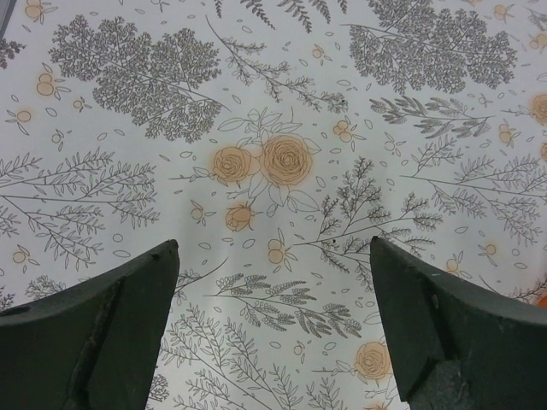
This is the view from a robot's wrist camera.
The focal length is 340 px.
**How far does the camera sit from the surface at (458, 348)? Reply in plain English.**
Depth: 0.078 m.

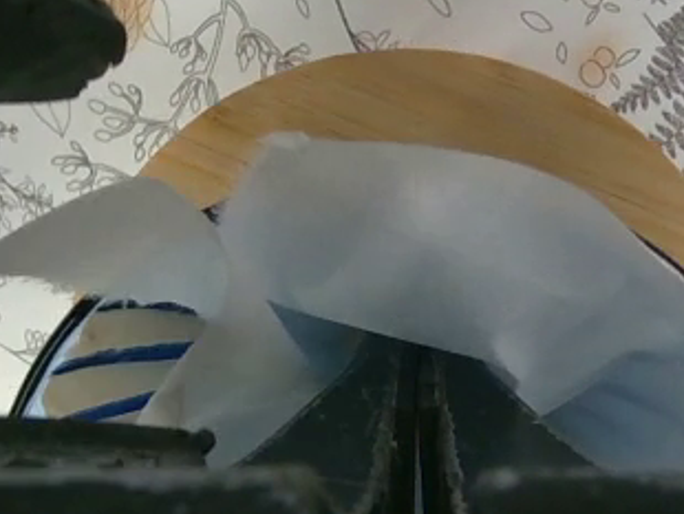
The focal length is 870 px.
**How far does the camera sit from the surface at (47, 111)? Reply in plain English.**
Depth: 0.291 m.

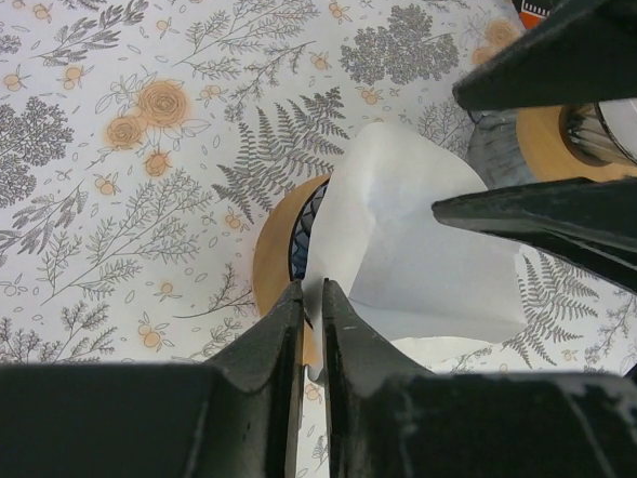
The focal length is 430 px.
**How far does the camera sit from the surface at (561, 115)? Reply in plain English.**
Depth: 0.326 m.

